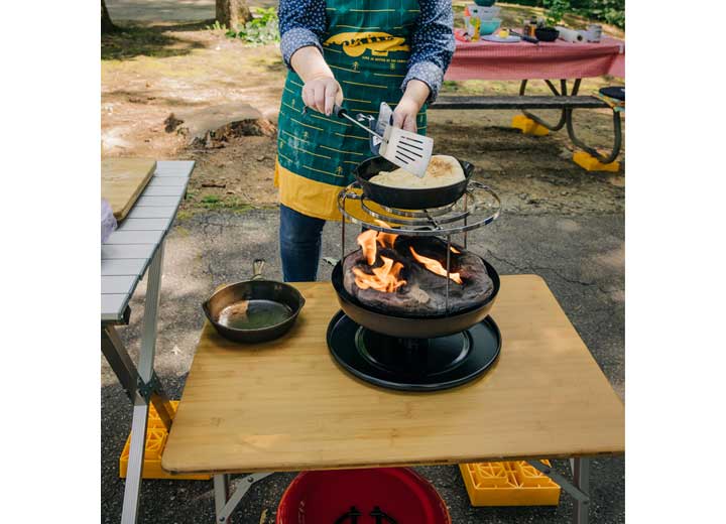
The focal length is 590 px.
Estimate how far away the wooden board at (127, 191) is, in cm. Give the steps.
Opposite edges: (121, 156), (121, 220)
Real size ≈ 23.7 cm
Size in pixels = 220 − 156 = 64 px
Distance = focal length × real size / size in pixels = 590 × 23.7 / 64 = 218.5 cm
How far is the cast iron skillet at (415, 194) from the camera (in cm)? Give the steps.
Opposite edges: (356, 179), (469, 181)
Real size ≈ 30.4 cm
Size in pixels = √((469 − 356)² + (181 − 179)²) = 113 px
Distance = focal length × real size / size in pixels = 590 × 30.4 / 113 = 158.7 cm
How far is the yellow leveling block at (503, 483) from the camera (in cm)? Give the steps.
Opposite edges: (464, 486), (559, 486)
Real size ≈ 37.4 cm
Size in pixels = 559 − 464 = 95 px
Distance = focal length × real size / size in pixels = 590 × 37.4 / 95 = 232.3 cm
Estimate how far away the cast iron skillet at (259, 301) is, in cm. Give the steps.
Opposite edges: (220, 335), (288, 283)
Real size ≈ 30.0 cm
Size in pixels = √((288 − 220)² + (335 − 283)²) = 86 px
Distance = focal length × real size / size in pixels = 590 × 30.0 / 86 = 205.8 cm
